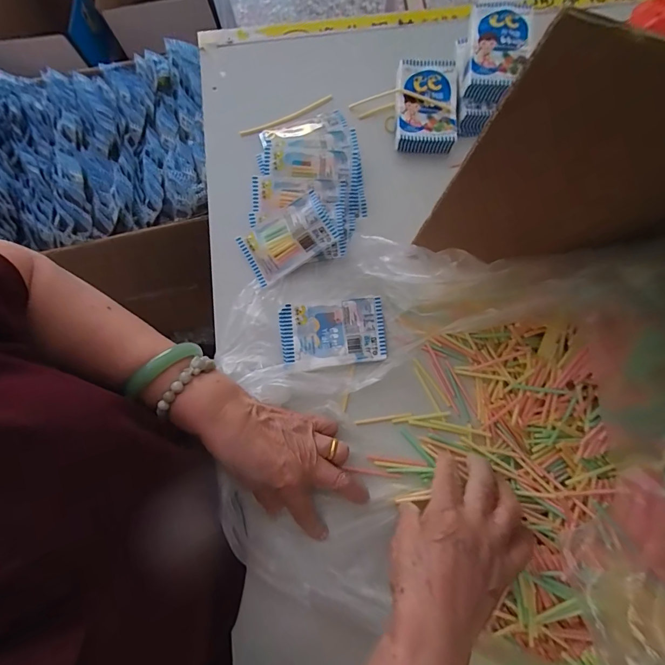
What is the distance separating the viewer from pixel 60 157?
55.2 cm

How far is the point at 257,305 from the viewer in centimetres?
41.2

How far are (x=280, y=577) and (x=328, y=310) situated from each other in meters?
0.265

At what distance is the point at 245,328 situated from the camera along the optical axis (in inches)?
15.98

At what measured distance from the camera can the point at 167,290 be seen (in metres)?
0.655

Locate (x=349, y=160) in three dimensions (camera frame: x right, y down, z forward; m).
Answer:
(0.019, -0.191, 0.415)

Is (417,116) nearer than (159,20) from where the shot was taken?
Yes

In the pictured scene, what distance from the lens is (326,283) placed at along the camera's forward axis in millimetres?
420

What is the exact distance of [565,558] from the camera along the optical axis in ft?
1.038

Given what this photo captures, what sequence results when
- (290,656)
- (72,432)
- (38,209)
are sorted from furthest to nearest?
(38,209), (290,656), (72,432)

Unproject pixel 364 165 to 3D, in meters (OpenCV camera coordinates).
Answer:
(0.039, -0.207, 0.463)

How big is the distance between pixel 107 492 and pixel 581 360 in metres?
0.395

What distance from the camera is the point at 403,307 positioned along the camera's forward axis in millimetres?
408

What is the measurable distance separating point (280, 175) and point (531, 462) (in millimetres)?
397

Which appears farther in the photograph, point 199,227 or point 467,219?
point 199,227

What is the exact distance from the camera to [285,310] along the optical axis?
1.317ft

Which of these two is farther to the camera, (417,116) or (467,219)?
(417,116)

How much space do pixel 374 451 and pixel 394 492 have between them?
0.043 meters

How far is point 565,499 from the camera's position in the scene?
349 millimetres

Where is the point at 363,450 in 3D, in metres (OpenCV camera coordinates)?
(0.032, 0.121, 0.383)

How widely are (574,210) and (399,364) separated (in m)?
0.198

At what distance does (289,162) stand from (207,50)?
0.230 metres

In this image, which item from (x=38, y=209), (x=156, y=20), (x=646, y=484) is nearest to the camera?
(x=646, y=484)
